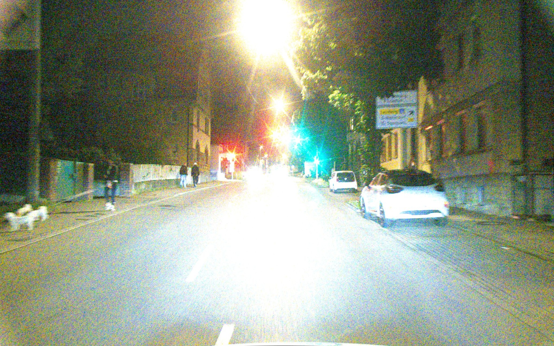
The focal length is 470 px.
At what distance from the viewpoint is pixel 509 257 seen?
8277mm

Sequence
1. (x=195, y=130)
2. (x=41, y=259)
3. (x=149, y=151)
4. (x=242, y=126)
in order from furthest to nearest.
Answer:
(x=242, y=126)
(x=195, y=130)
(x=149, y=151)
(x=41, y=259)

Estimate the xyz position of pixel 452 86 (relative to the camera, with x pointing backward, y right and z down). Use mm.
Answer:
(-18894, 6933, -3237)

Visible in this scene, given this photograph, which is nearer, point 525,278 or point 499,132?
point 525,278

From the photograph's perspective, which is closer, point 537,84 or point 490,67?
point 537,84

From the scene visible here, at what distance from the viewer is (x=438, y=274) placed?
705cm

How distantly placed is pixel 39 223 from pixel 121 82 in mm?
31458

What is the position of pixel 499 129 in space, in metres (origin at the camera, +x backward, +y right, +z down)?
(-14.68, 6.87, -1.24)

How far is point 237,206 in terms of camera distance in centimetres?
1988

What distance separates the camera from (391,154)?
1171 inches

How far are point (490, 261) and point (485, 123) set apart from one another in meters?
9.28

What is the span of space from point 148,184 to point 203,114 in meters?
19.3

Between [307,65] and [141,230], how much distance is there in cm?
919

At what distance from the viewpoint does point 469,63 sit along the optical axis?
1714 centimetres

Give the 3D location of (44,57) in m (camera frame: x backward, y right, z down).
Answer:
(-17.06, -8.70, -3.95)

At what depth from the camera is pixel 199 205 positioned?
19.7 meters

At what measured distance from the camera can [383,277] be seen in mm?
6835

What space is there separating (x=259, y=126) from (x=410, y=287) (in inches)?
2423

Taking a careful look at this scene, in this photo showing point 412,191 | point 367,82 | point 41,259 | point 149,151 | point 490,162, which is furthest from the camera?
point 149,151

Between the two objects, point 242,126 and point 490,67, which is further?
point 242,126

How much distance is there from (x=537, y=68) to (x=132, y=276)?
529 inches

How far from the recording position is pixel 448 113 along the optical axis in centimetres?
1929

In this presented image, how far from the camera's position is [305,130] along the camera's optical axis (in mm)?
48111
